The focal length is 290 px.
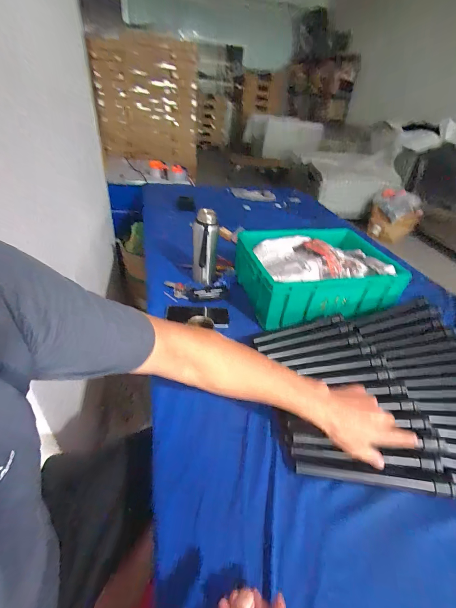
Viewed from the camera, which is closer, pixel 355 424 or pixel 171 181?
pixel 355 424

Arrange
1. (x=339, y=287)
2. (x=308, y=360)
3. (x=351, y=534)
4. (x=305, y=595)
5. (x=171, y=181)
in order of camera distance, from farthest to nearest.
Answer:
(x=171, y=181)
(x=339, y=287)
(x=308, y=360)
(x=351, y=534)
(x=305, y=595)

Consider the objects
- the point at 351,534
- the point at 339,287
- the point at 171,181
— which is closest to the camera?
the point at 351,534

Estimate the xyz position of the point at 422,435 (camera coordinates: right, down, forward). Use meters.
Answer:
(0.323, 0.218, 0.476)

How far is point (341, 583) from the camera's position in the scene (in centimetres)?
37.0

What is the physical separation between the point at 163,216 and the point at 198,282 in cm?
61.9

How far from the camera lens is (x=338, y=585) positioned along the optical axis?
1.211 feet

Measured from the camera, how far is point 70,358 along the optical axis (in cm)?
28.6

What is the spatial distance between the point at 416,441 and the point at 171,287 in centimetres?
64.7

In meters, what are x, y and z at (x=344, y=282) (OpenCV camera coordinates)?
(0.277, -0.051, 0.685)

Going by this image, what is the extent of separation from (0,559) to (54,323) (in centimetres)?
21.0

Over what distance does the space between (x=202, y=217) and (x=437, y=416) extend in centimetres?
66.7

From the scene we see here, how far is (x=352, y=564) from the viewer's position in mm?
385

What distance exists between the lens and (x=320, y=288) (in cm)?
67.6

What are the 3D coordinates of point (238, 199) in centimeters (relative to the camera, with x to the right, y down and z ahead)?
(5.5, -55.6, 152.4)

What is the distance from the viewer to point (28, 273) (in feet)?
0.822

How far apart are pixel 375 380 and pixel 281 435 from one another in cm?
22.0

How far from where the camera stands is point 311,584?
1.217 feet

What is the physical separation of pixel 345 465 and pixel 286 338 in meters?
0.264

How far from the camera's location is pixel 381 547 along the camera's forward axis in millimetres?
395

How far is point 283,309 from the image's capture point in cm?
71.1

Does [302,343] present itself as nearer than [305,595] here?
No
